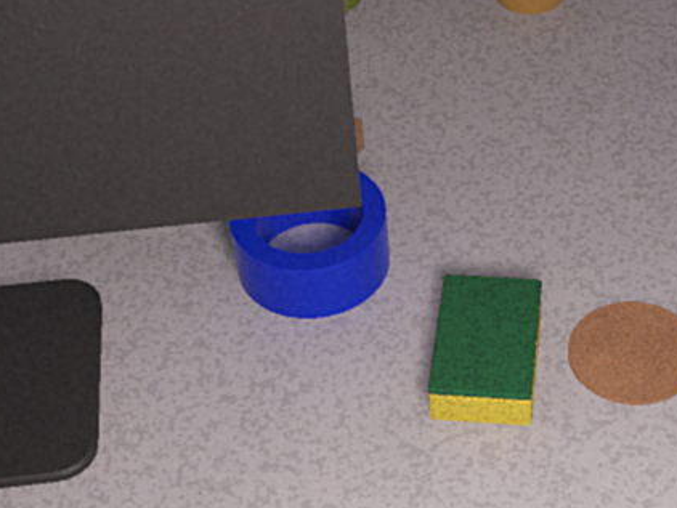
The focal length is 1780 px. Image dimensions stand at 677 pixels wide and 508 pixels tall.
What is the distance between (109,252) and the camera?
4.151 ft

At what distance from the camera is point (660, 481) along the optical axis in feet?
3.580

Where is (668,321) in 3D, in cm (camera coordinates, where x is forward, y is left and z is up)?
(117.6, -22.0, -4.5)

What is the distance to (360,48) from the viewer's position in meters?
1.403

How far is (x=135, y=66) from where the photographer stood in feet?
3.265

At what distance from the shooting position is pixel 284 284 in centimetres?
118.6

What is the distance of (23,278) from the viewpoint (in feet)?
4.115

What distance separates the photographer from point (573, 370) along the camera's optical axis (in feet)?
3.787

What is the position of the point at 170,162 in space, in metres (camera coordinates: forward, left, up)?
(1.049, 0.098, 0.054)

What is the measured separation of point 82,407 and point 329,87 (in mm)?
287

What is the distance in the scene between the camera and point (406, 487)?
1.103 metres

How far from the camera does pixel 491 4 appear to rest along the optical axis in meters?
1.431

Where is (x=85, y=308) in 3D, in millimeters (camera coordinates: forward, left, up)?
(1216, 171, -37)
